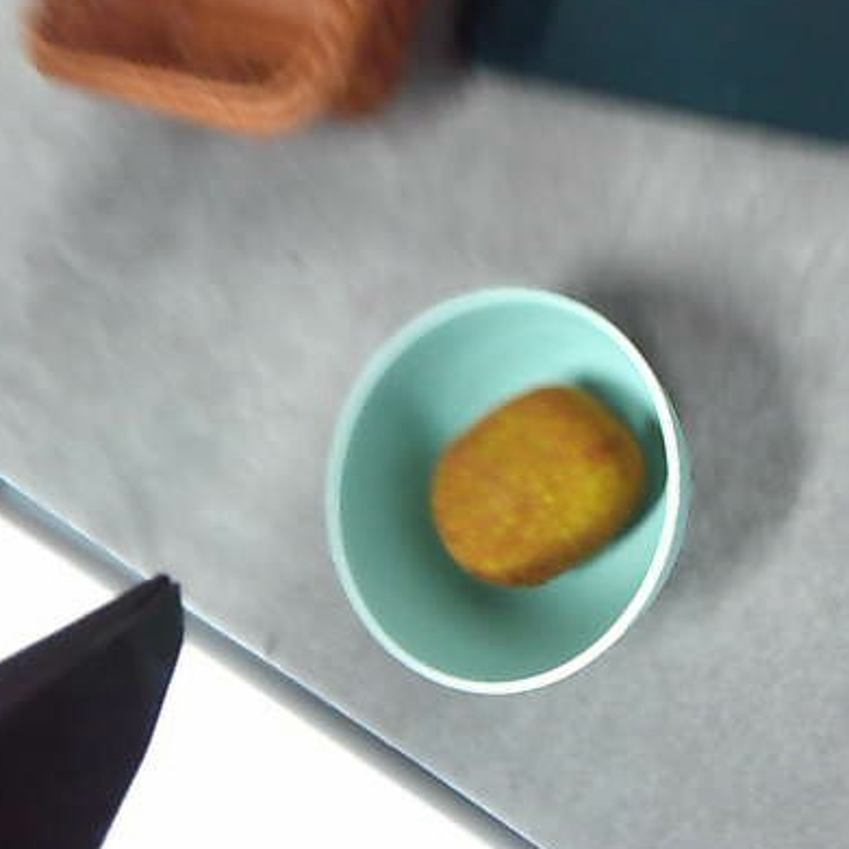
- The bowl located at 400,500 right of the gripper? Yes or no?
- no
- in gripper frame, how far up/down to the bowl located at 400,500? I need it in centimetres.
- Go 9.2 centimetres down.
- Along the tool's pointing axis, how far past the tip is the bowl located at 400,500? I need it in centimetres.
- About 19.3 centimetres along the axis.
